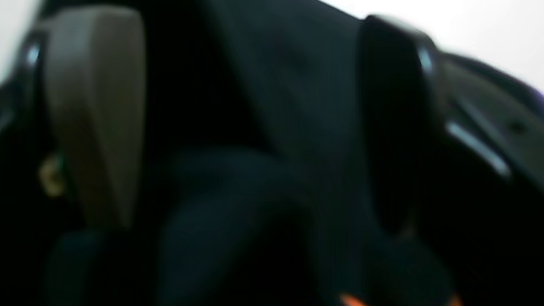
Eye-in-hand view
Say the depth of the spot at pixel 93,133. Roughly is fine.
I'd say 3 inches.
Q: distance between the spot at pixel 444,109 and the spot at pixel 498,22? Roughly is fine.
That's roughly 7 inches.
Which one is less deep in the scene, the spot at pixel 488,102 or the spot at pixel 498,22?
The spot at pixel 488,102.
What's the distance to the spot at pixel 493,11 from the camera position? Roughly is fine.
That's 9 inches.
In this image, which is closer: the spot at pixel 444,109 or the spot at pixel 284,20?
The nearer one is the spot at pixel 444,109.
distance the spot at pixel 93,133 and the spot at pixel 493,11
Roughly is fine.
Around 8 inches, point to point.
